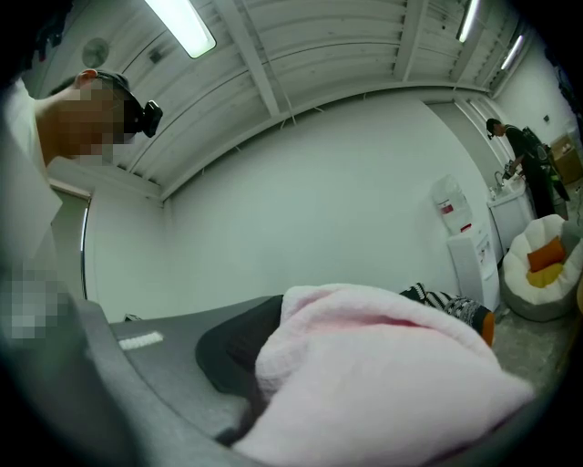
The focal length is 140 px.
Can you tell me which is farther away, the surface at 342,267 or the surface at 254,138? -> the surface at 254,138
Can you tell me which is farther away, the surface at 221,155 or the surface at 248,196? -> the surface at 221,155
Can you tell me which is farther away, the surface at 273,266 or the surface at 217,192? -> the surface at 217,192
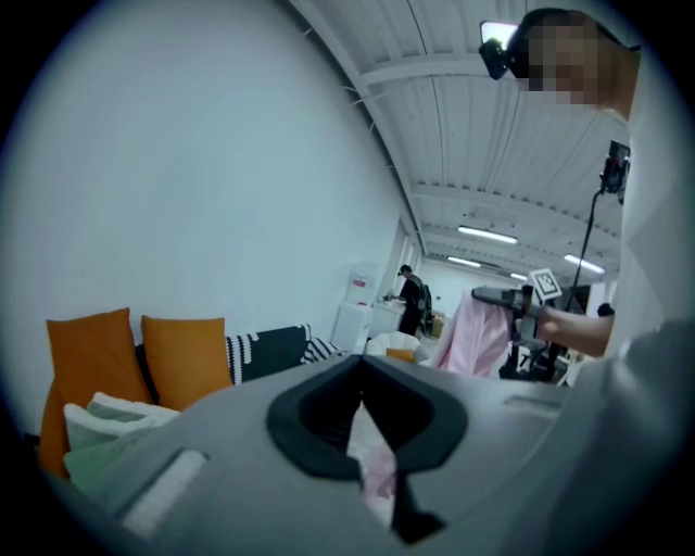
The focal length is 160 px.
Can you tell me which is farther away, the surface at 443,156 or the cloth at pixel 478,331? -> the surface at 443,156
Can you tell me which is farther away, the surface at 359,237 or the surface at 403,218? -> the surface at 403,218
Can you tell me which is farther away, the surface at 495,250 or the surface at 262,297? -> the surface at 495,250
